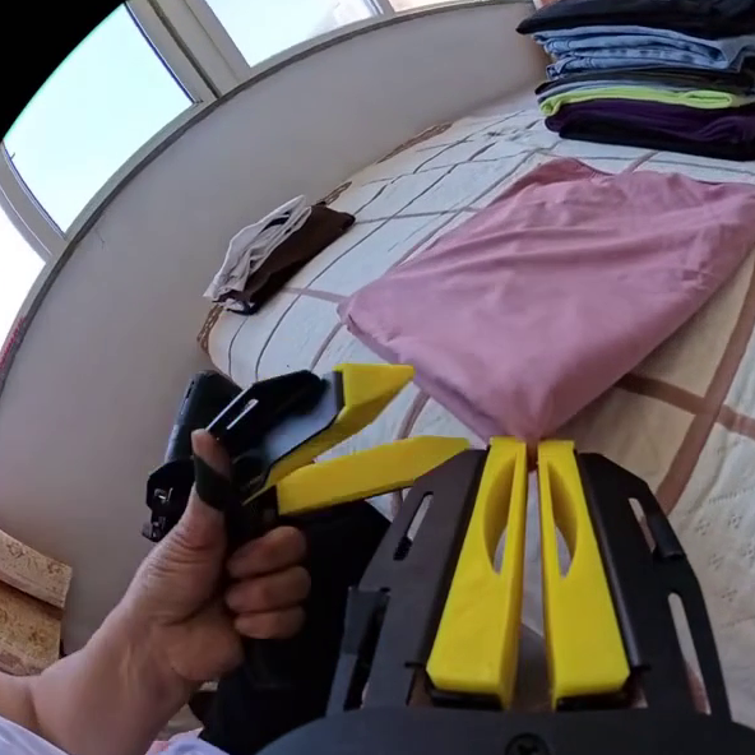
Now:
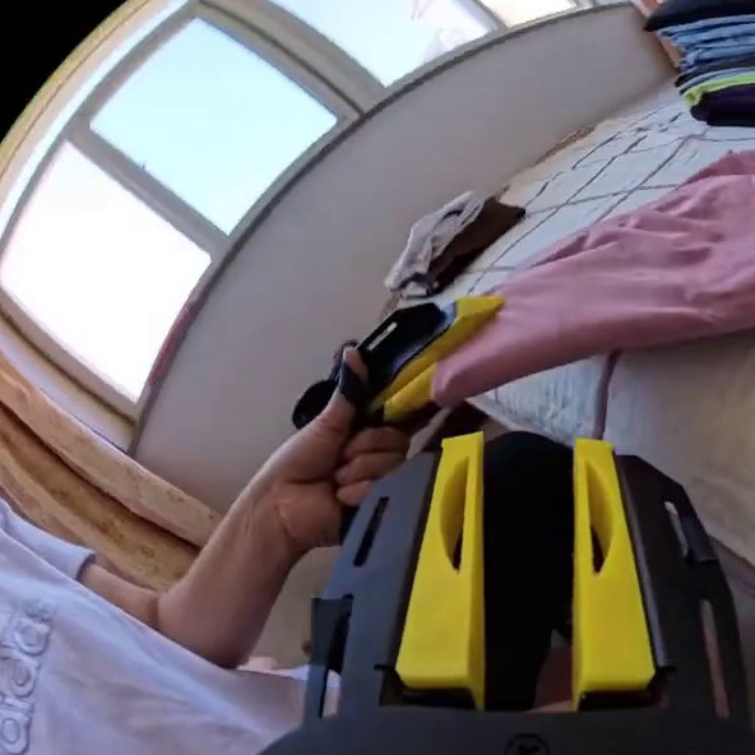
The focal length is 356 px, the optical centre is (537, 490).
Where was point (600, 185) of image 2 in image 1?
[433, 198]
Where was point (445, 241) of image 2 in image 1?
[265, 254]
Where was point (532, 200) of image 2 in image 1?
[364, 207]
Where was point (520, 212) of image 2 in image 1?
[349, 220]
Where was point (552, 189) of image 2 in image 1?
[387, 195]
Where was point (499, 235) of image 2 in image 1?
[321, 247]
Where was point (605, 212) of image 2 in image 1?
[427, 235]
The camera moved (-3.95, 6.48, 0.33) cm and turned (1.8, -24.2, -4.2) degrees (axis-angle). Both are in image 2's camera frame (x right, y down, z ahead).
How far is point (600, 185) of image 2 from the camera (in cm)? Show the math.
In image 1: (433, 198)
Lens distortion: too large to triangulate
Depth ≈ 45.2 cm
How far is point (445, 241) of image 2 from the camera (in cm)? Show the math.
In image 1: (265, 254)
Lens distortion: too large to triangulate
Depth ≈ 55.5 cm
